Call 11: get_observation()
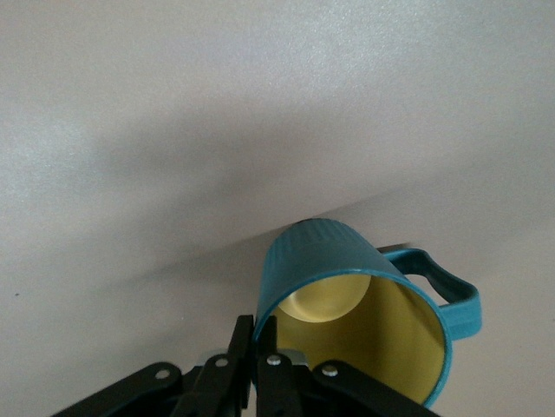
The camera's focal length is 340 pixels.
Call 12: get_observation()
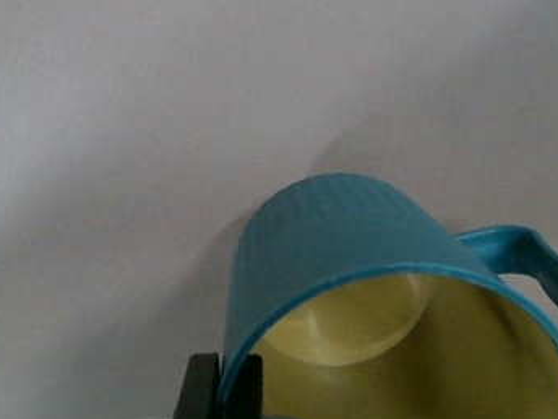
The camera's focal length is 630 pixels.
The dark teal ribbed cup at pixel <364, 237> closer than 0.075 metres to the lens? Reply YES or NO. NO
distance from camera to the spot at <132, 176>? approximately 0.263 metres
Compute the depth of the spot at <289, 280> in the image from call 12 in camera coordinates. approximately 0.137 metres
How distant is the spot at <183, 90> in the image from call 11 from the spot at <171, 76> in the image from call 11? approximately 0.010 metres
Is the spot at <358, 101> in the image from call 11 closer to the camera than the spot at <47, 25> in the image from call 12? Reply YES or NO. YES
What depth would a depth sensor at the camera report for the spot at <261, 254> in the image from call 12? approximately 0.169 metres
